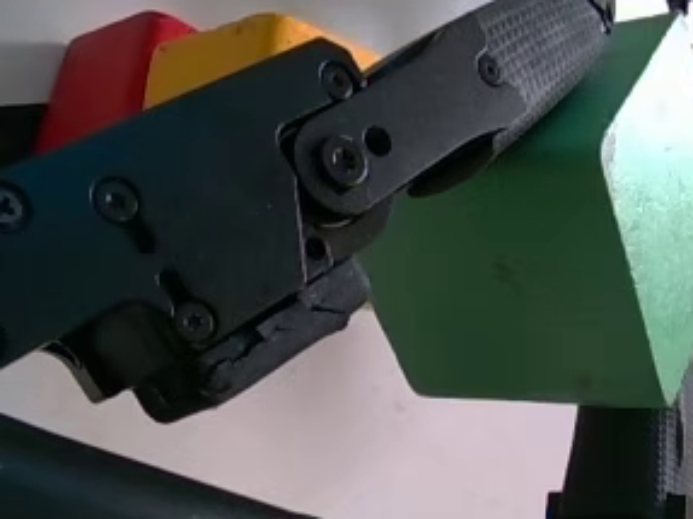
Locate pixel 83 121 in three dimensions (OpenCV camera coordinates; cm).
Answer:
(-5.9, -3.1, 23.1)

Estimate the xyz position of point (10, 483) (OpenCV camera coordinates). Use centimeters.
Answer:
(-2.0, 1.3, 5.8)

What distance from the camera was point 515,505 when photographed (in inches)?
13.70

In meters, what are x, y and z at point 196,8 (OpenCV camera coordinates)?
(-0.040, -0.068, 0.275)

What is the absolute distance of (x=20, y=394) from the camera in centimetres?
24.4

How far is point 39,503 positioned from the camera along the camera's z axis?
0.058 metres

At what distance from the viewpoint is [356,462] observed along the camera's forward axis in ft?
1.001

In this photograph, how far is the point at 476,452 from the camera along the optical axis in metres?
0.337

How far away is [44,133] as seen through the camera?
246 mm

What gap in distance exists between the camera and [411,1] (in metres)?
0.320

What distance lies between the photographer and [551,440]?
0.361 metres

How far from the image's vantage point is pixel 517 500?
0.349 m
